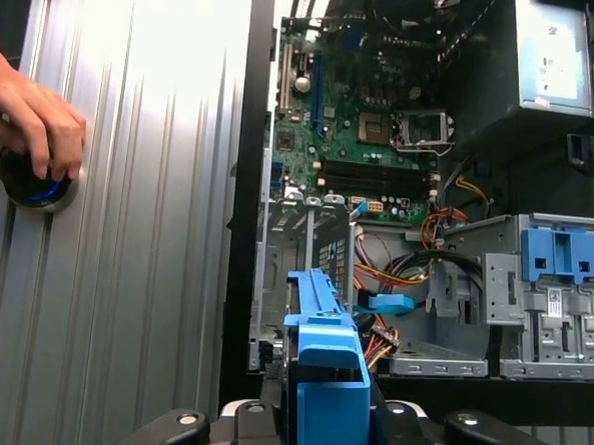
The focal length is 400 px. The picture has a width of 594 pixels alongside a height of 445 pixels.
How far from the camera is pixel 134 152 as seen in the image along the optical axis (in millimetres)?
470

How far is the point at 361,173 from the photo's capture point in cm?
48.7

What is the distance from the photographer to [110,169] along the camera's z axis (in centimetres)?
46.2

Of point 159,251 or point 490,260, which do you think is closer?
point 490,260

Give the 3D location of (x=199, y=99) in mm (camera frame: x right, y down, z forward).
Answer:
(-121, -153, 493)

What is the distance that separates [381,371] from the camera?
0.306m

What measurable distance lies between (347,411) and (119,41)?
524mm

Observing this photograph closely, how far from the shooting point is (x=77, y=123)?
43.7 cm

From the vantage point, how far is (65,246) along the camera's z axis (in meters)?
0.440

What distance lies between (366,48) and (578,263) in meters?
0.352

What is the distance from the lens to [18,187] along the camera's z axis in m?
0.398

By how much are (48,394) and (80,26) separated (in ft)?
1.416

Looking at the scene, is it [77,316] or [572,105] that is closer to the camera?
[572,105]

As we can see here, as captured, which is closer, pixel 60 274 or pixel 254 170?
pixel 254 170

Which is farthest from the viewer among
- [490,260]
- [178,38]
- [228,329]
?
[178,38]

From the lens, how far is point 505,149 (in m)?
0.485

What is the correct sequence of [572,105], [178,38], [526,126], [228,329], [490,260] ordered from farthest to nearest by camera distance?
[178,38], [526,126], [572,105], [490,260], [228,329]

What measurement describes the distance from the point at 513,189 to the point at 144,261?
0.473m

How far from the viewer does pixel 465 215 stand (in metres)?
0.465

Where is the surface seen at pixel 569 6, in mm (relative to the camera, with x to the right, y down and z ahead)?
(276, -219, 402)

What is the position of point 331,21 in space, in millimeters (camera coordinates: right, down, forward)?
(43, -253, 499)

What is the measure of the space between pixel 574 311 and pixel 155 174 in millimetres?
451

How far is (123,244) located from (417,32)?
422 millimetres
